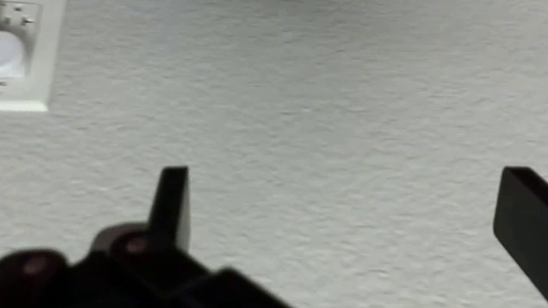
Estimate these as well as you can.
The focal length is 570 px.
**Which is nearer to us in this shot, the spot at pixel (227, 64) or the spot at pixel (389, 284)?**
The spot at pixel (389, 284) is closer to the camera.

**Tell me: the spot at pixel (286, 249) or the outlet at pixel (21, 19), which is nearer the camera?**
The spot at pixel (286, 249) is closer.

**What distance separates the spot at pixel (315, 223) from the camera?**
Looks like 350 mm.

